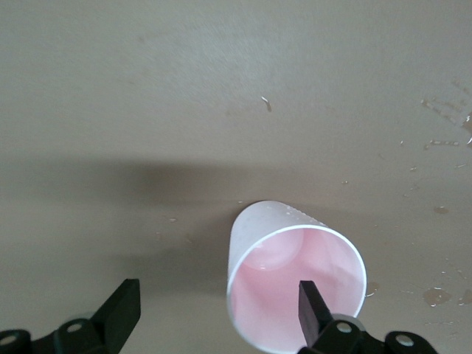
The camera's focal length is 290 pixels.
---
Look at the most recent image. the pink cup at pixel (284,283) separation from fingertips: 66 mm.
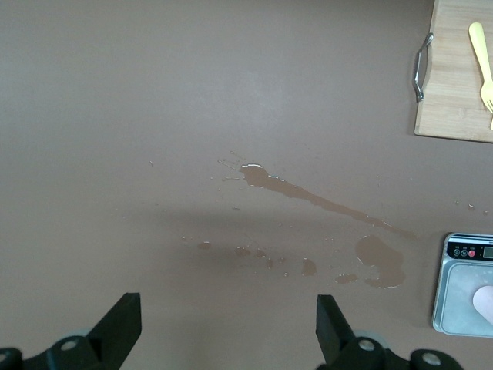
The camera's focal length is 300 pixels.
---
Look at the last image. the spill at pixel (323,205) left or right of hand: Right.
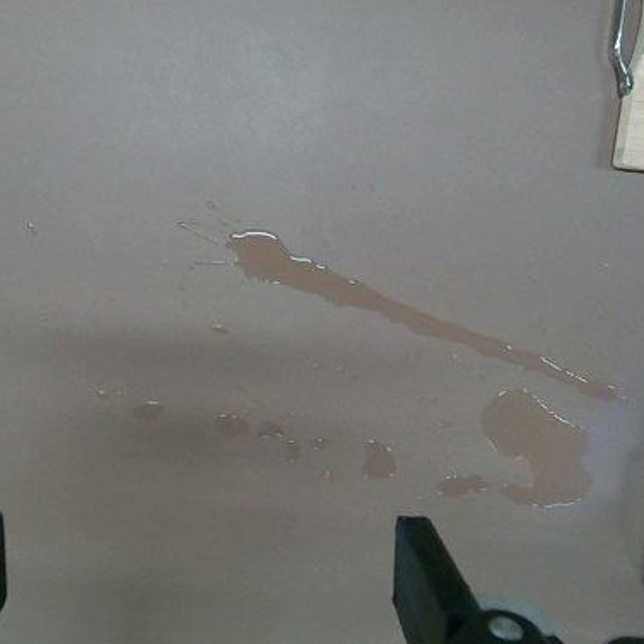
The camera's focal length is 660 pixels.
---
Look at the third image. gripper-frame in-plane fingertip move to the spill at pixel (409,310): Right: 152 mm, then up: 1 mm.
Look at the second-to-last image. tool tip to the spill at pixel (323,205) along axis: 409 mm.
